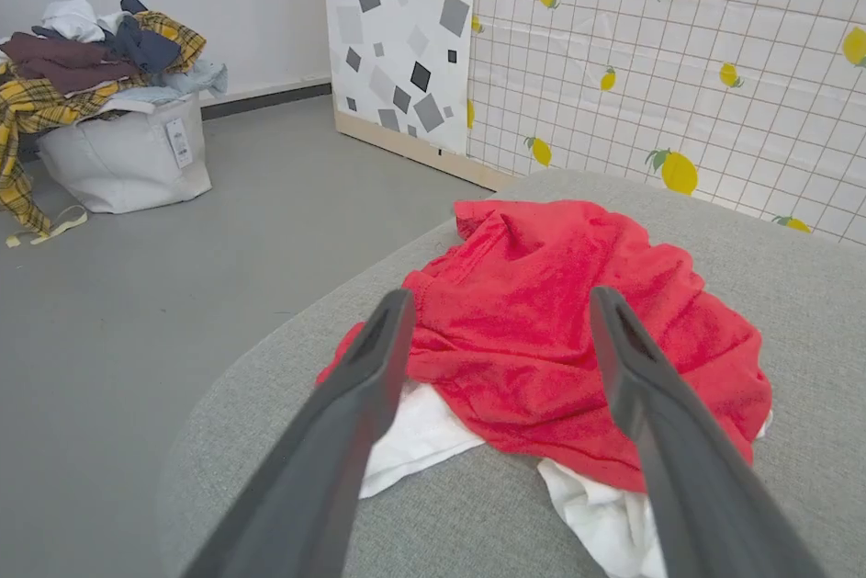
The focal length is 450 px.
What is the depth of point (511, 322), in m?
0.261
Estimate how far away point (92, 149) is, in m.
0.987
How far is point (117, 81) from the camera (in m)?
0.942
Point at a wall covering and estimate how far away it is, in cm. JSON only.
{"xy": [838, 96], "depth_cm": 77.7}
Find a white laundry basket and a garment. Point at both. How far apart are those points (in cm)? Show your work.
White laundry basket: at (112, 159), depth ≈ 101.4 cm
Garment: at (79, 64), depth ≈ 88.7 cm
Difference across the image ≈ 16.5 cm
Depth difference = 101.4 − 88.7 = 12.7 cm
Straight-line distance = √(difference across the image² + depth difference²) = √(16.5² + 12.7²) = 20.8 cm
